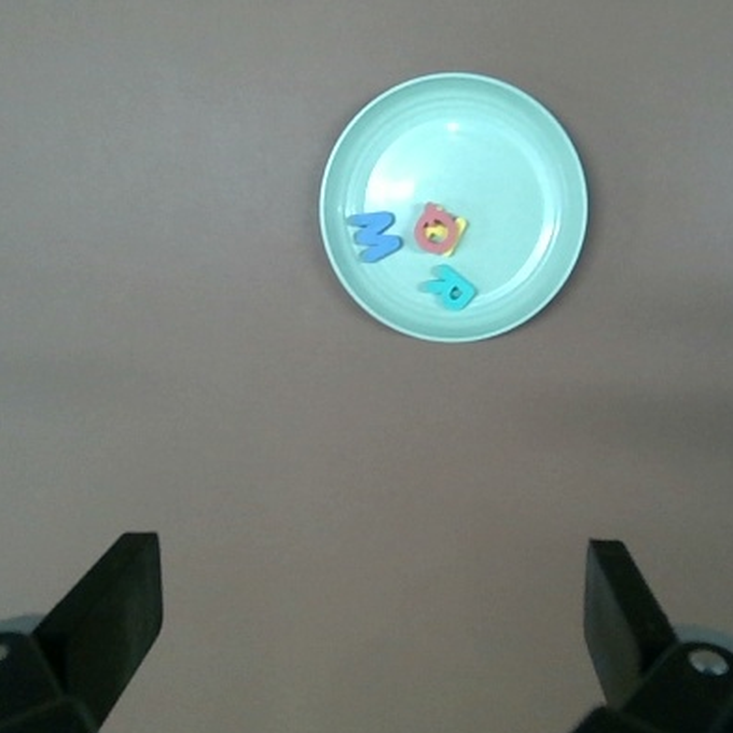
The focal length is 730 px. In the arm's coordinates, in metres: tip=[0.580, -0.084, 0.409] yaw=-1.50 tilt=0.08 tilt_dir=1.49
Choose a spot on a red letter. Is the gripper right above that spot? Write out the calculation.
Red letter: at (429, 228)
Where the gripper would land: (450, 340)
Error right in the image ≈ -0.014 m
Error up in the image ≈ 0.089 m
Image right, in the arm's axes = (cos(yaw), sin(yaw)) = (cos(-1.50), sin(-1.50)) = (0.071, -0.997)
Image up, in the arm's axes = (-sin(yaw), cos(yaw)) = (0.997, 0.071)
Move = error right * image right + error up * image up = -0.014 * (0.071, -0.997) + 0.089 * (0.997, 0.071) = (0.088, 0.020) m
Target = tip + move = (0.580, -0.084) + (0.088, 0.020) = (0.668, -0.064) m
Length of the move = sqrt(0.088^2 + 0.020^2) = 0.090 m
Lined up (within 0.02 m)? 0.090 >= 0.02, so no
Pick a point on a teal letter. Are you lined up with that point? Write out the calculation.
Teal letter: at (450, 290)
Where the gripper would land: (450, 340)
Error right in the image ≈ 0.001 m
Error up in the image ≈ 0.041 m
Image right, in the arm's axes = (cos(yaw), sin(yaw)) = (cos(-1.50), sin(-1.50)) = (0.071, -0.997)
Image up, in the arm's axes = (-sin(yaw), cos(yaw)) = (0.997, 0.071)
Move = error right * image right + error up * image up = 0.001 * (0.071, -0.997) + 0.041 * (0.997, 0.071) = (0.041, 0.002) m
Target = tip + move = (0.580, -0.084) + (0.041, 0.002) = (0.621, -0.082) m
Length of the move = sqrt(0.041^2 + 0.002^2) = 0.041 m
Lined up (within 0.02 m)? 0.041 >= 0.02, so no
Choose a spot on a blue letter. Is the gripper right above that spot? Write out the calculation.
Blue letter: at (373, 235)
Where the gripper would land: (450, 340)
Error right in the image ≈ -0.057 m
Error up in the image ≈ 0.084 m
Image right, in the arm's axes = (cos(yaw), sin(yaw)) = (cos(-1.50), sin(-1.50)) = (0.071, -0.997)
Image up, in the arm's axes = (-sin(yaw), cos(yaw)) = (0.997, 0.071)
Move = error right * image right + error up * image up = -0.057 * (0.071, -0.997) + 0.084 * (0.997, 0.071) = (0.080, 0.063) m
Target = tip + move = (0.580, -0.084) + (0.080, 0.063) = (0.660, -0.021) m
Length of the move = sqrt(0.080^2 + 0.063^2) = 0.102 m
Lined up (within 0.02 m)? 0.102 >= 0.02, so no
